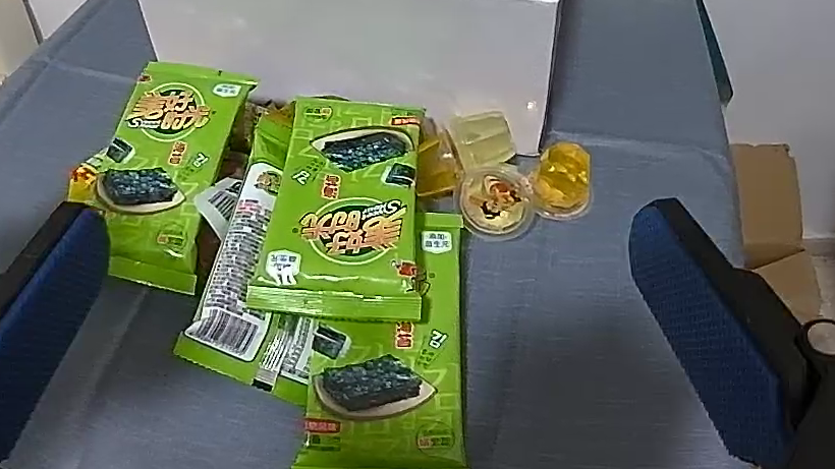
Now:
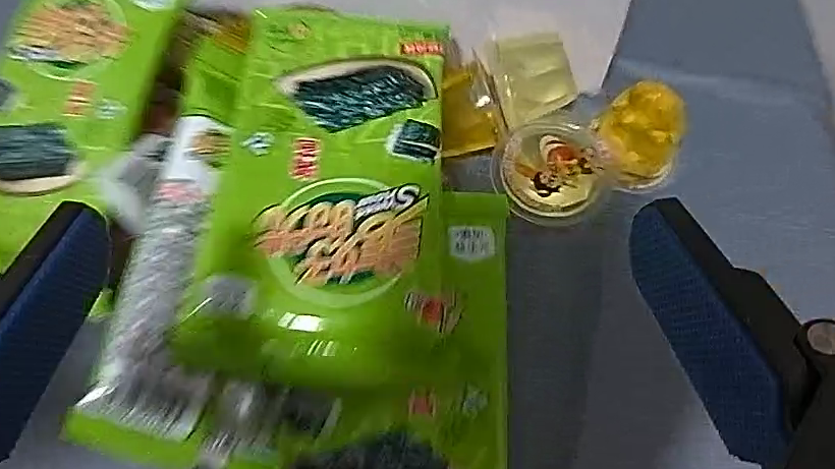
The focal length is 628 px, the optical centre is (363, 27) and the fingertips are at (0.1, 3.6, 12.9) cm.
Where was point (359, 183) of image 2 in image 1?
[363, 200]
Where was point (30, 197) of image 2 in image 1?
[143, 215]
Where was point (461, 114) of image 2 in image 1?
[433, 165]
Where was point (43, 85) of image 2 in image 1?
[150, 145]
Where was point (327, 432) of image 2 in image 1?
[342, 355]
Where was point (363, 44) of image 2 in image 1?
[367, 119]
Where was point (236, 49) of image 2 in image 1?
[283, 123]
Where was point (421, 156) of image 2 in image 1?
[402, 183]
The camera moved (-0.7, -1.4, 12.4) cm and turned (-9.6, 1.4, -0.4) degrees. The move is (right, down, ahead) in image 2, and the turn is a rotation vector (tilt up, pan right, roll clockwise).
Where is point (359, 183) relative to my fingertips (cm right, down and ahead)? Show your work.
Match in image 1: (363, 200)
Lens distortion: small
Corrected for the turn = (363, 200) rotated by (9.6, -1.4, 0.4) degrees = (347, 91)
Shift in y = 91 - 183 = -92 px
Pixels from centre = 91 - 27 = 64 px
Depth = (focal length * move down - pixels from centre * move ahead) / shift = (628 * (-1.4) - 64 * 12.4) / (-92) = (-879.2 - 793.6) / (-92) = -1672.8 / (-92) = 18.2 cm
Right of the camera = (x - centre x) * depth / focal length = (359 - 363) * 18.2 / 628 = -0.1 cm
Down from the camera = (y - centre y) * depth / focal length = (183 - 27) * 18.2 / 628 = 4.5 cm
From the fingertips = (right, down, depth) - fingertips = (-0.1, 4.5, 18.2) - (0.1, 3.6, 12.9) = (-0.2, 0.9, 5.3) cm
Is that point where the fingertips would close? no
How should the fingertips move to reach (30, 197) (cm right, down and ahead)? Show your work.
Match in image 1: (143, 215)
Lens distortion: too large to triangulate
Depth ~ 19.8 cm
Right of the camera ~ -12.1 cm
Down from the camera ~ 6.2 cm
From the fingertips = (right, down, depth) - fingertips = (-12.1, 6.2, 19.8) - (0.1, 3.6, 12.9) = (-12.2, 2.6, 6.9) cm
Is that point where the fingertips would close? no
